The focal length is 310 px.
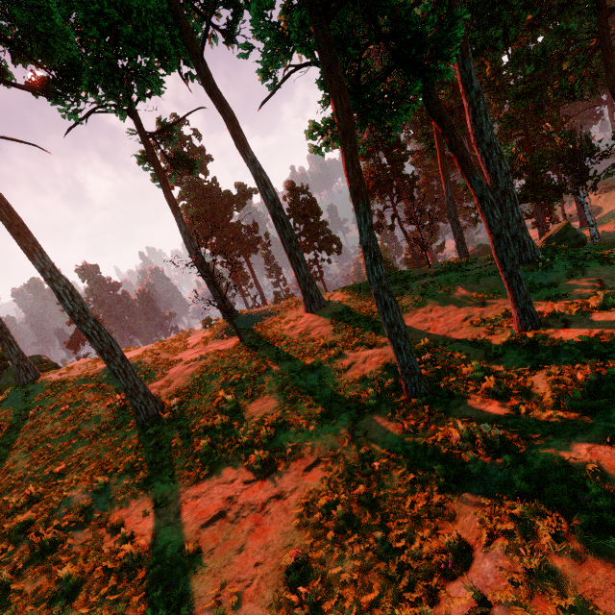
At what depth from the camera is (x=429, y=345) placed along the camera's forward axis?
460 inches

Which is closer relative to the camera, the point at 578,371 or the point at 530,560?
the point at 530,560

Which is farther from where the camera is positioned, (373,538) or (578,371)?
(578,371)

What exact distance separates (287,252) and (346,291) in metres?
5.20

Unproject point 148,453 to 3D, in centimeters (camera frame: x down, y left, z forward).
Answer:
(536, 586, 1133)

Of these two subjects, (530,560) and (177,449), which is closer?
(530,560)

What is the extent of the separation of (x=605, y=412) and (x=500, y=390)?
234cm

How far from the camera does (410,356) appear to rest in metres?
9.31

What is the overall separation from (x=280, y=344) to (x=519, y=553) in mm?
12934

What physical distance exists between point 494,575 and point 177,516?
25.4 feet

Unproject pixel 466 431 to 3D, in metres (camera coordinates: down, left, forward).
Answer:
(3.02, -3.86, 7.47)

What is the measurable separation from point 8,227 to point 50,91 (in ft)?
20.5

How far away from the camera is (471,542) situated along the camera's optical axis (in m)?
5.40

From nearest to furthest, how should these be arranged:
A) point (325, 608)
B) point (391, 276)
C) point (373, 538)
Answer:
point (325, 608) → point (373, 538) → point (391, 276)

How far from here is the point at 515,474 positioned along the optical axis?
5.48m

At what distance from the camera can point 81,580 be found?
689 cm

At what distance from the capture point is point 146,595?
21.3 feet

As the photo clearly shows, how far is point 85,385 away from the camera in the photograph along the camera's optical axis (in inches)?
685

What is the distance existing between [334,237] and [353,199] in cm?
4157

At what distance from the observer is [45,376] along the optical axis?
62.2 ft

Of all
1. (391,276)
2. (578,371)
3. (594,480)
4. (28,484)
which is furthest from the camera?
(391,276)

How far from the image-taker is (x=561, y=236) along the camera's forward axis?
20.6 m

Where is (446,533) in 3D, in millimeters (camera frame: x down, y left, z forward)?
(4258, -2612, 5785)
